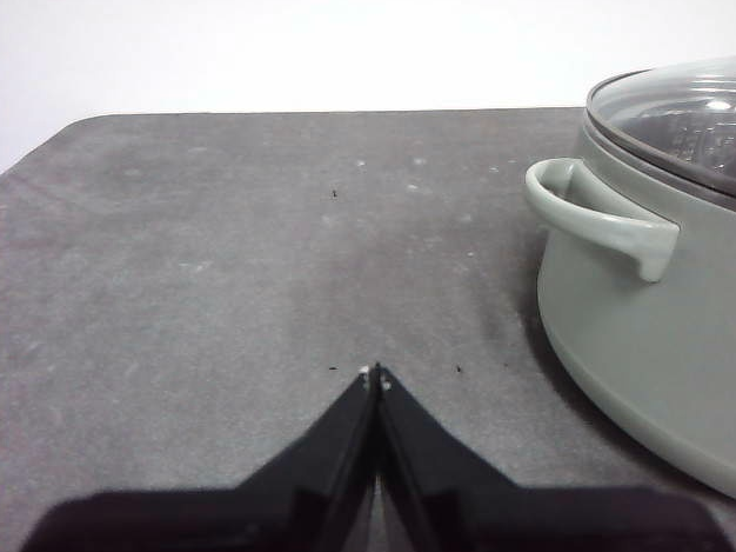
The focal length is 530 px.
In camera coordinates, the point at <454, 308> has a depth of 0.36 m.
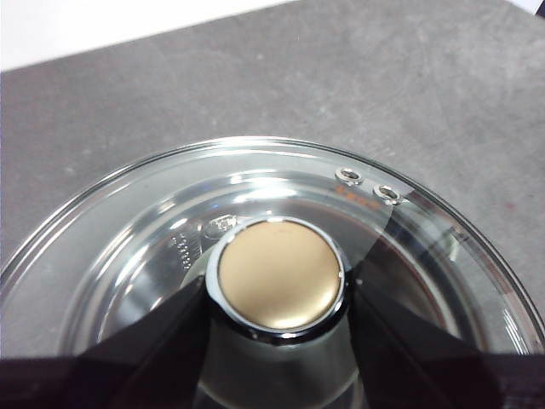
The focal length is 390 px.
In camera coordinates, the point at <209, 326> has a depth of 0.12 m.
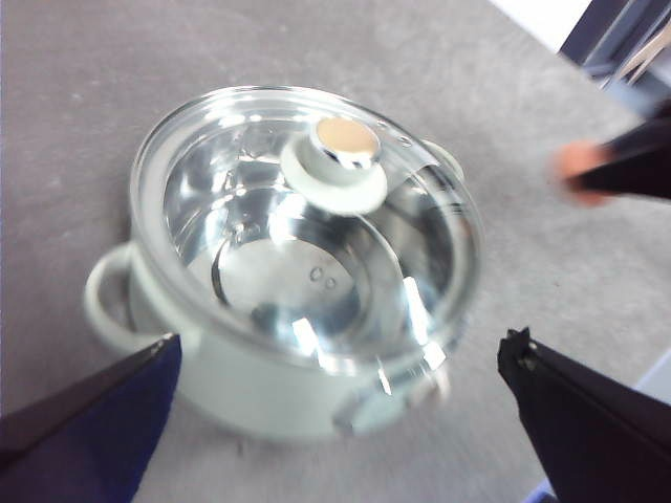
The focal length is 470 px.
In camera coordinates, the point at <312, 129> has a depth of 0.28 m.
